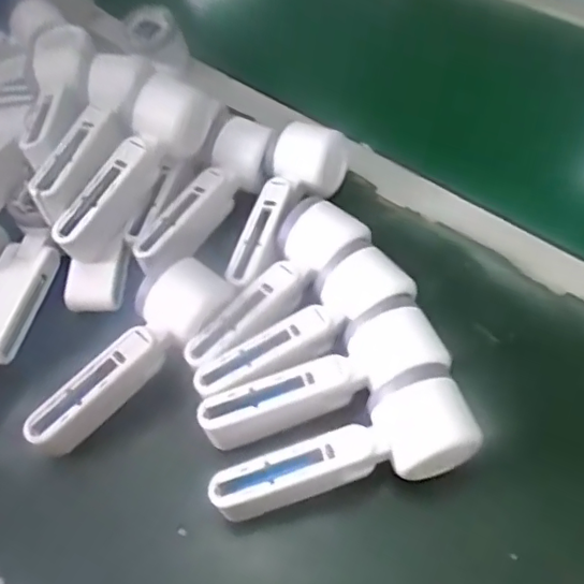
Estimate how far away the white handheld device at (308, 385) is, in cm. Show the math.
Endpoints: (206, 433), (436, 334)
True size ~ 16.8 cm
Apparent size = sqrt((436 - 206)**2 + (433 - 334)**2) = 250 px
Focal length ~ 620 px
Depth = focal length * true size / apparent size = 620 * 16.8 / 250 = 41.7 cm
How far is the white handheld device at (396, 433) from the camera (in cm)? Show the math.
Endpoints: (224, 517), (467, 405)
True size ~ 16.6 cm
Apparent size = sqrt((467 - 224)**2 + (517 - 405)**2) = 268 px
Depth = focal length * true size / apparent size = 620 * 16.6 / 268 = 38.4 cm
